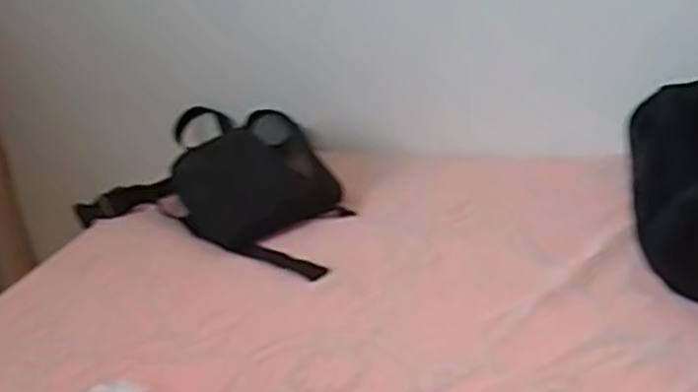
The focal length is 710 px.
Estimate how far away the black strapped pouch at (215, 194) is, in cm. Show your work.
Opposite edges: (73, 209), (329, 269)
True size ≈ 30.5 cm
Size in the image = √((329 − 73)² + (269 − 209)²) = 263 px
Depth = focal length × true size ÷ size in the image = 710 × 30.5 ÷ 263 = 82.3 cm
